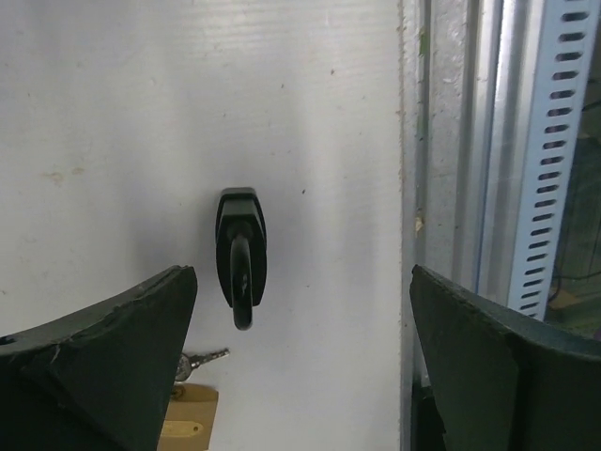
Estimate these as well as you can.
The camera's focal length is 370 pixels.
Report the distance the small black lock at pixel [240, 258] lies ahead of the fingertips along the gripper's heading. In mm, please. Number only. 9
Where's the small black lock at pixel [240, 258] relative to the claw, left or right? left
